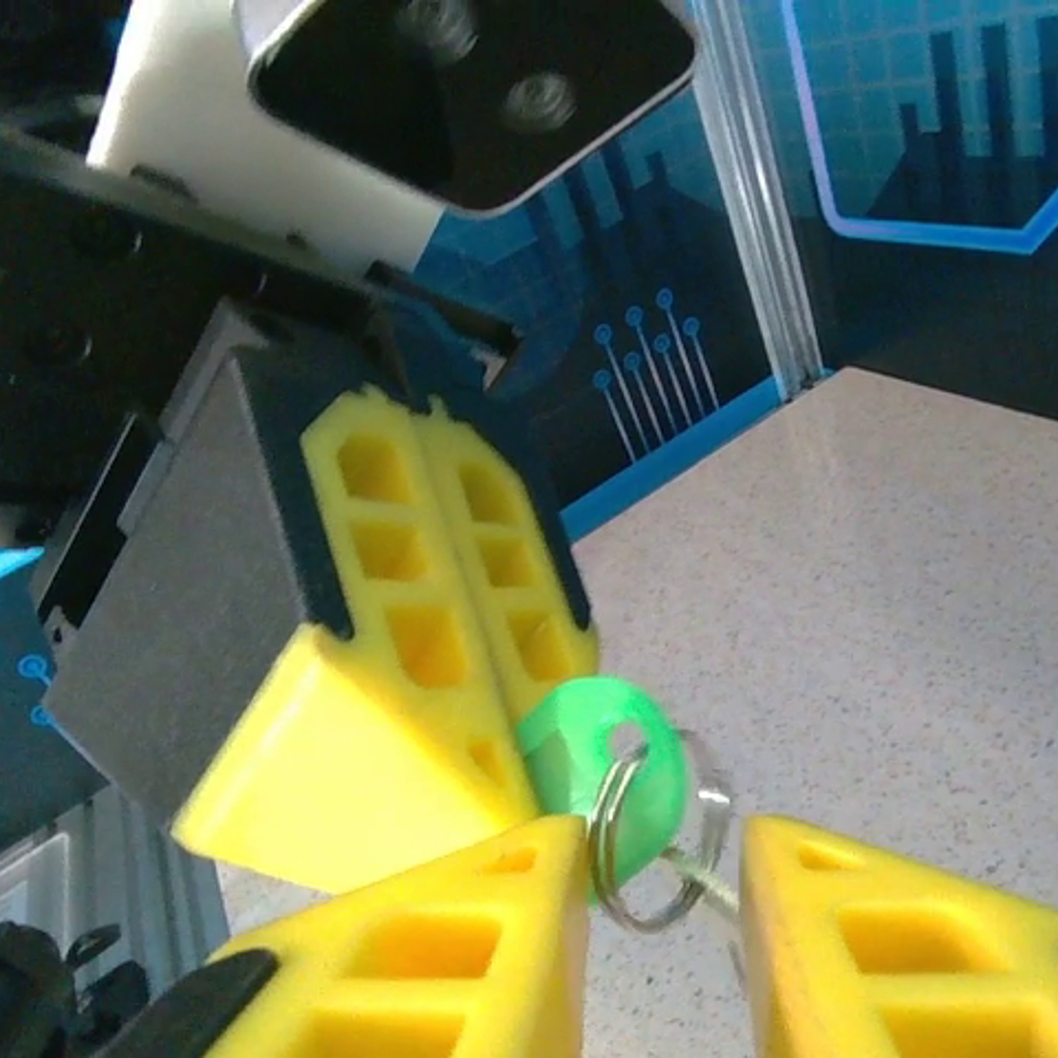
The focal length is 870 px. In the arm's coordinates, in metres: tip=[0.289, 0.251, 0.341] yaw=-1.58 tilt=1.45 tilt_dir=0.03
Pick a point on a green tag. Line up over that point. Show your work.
Green tag: pixel (565, 737)
Spot straight below the gripper: (666, 858)
Error right in the image ~ -0.008 m
Error up in the image ~ 0.010 m
Image right, in the arm's axes = (cos(yaw), sin(yaw)) = (cos(-1.58), sin(-1.58)) = (-0.009, -1.000)
Image up, in the arm's axes = (-sin(yaw), cos(yaw)) = (1.000, -0.009)
Move = error right * image right + error up * image up = -0.008 * (-0.009, -1.000) + 0.010 * (1.000, -0.009) = (0.010, 0.008) m
New position = tip + move = (0.289, 0.251) + (0.010, 0.008) = (0.299, 0.259) m
Distance to move = sqrt(0.010**2 + 0.008**2) = 0.013 m
Lined up already (within 0.02 m)? 0.013 < 0.02, so yes
